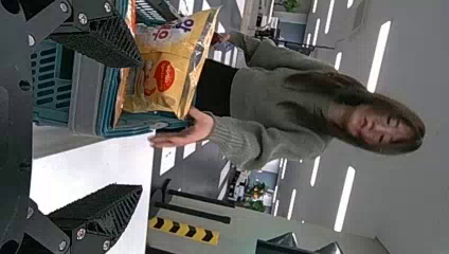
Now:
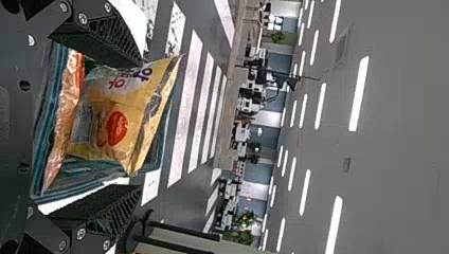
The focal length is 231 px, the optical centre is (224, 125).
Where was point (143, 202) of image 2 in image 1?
[161, 173]
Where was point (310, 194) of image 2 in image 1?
[322, 165]
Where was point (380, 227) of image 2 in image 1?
[393, 194]
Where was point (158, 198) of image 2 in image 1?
[175, 168]
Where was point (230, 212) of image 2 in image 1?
[242, 183]
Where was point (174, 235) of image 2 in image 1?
[191, 202]
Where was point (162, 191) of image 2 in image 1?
[178, 162]
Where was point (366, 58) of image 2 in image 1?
[388, 24]
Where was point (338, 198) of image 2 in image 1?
[350, 169]
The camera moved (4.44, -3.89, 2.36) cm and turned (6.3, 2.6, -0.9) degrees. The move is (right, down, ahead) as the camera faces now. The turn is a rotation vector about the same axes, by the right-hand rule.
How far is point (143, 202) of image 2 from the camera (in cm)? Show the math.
Match in image 1: (161, 173)
Lens distortion: small
Without the rotation = (161, 173) rotated by (-6.3, -2.6, 0.9) degrees = (147, 200)
Parallax in x = 147 - 143 = 4 px, too small to triangulate
Depth by eye ≈ 256.6 cm
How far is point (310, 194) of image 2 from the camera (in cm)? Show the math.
Match in image 1: (322, 165)
Lens distortion: small
Without the rotation = (322, 165) rotated by (-6.3, -2.6, 0.9) degrees = (311, 192)
Parallax in y = 192 - 194 = -2 px, too small to triangulate
Depth by eye ≈ 574.8 cm
